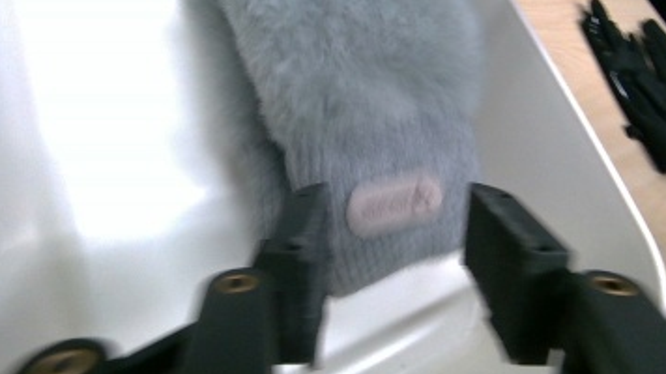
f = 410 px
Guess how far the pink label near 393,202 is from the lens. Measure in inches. 6 in.
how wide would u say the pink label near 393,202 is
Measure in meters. 0.02 m.
